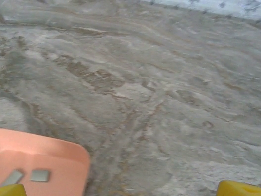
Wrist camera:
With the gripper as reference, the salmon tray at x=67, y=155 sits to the left.
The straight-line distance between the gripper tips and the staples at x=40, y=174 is 16.5 cm.
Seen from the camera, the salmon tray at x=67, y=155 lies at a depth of 23.1 cm.
